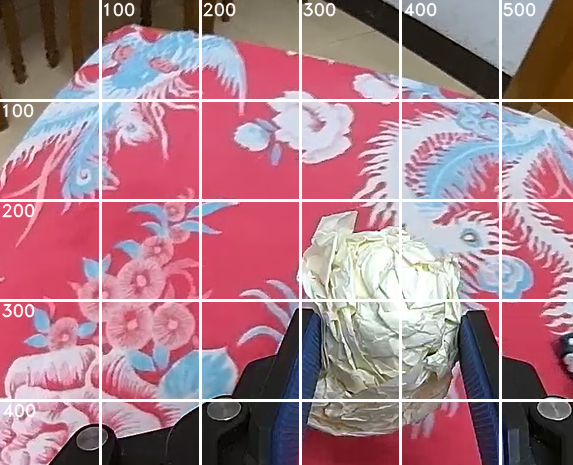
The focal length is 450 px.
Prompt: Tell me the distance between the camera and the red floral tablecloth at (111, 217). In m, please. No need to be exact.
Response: 0.23 m

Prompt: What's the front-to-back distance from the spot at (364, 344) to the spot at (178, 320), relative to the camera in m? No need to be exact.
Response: 0.09 m

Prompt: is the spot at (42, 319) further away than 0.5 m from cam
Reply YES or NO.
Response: NO

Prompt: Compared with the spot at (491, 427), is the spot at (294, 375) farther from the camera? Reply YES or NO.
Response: YES

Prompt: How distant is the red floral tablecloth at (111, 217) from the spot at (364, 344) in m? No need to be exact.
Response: 0.16 m

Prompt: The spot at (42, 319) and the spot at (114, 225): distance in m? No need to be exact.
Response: 0.06 m

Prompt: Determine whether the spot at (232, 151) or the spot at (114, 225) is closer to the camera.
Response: the spot at (114, 225)

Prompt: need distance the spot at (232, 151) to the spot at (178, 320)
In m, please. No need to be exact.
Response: 0.11 m

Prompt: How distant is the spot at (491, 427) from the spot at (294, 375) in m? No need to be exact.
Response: 0.04 m

